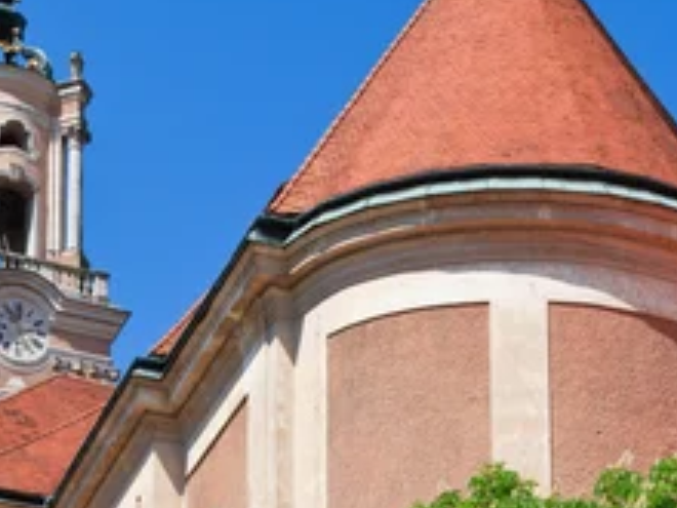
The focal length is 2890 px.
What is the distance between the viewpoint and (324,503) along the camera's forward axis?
36.2 metres

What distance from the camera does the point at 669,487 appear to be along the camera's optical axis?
23.9m

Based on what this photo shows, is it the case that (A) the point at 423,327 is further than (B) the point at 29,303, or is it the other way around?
(B) the point at 29,303

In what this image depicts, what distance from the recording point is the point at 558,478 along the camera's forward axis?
35004 millimetres

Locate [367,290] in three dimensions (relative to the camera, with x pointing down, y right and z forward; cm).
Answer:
(47, 37, 3668)

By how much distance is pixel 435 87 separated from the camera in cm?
3921

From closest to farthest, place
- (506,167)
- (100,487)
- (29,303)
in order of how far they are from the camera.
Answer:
(506,167)
(100,487)
(29,303)

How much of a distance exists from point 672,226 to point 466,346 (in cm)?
303

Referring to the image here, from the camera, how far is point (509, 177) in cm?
3596

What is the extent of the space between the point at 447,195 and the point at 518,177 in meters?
0.91

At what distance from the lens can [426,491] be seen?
35.2 metres

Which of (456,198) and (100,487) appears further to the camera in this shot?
(100,487)

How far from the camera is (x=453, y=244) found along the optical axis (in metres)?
36.3

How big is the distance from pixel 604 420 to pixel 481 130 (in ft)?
14.9

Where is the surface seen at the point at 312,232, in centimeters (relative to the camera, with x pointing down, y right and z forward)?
(-27, -33, 3678)

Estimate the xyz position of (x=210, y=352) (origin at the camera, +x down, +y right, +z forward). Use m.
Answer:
(1.35, -1.75, 39.59)

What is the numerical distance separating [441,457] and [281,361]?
9.97 feet

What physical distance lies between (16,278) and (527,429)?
42802 mm

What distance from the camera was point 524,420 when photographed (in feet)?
116

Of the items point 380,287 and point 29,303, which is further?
point 29,303

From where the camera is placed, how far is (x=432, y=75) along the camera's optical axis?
3953cm

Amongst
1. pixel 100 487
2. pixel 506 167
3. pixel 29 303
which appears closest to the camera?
pixel 506 167

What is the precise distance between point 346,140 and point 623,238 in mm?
5067
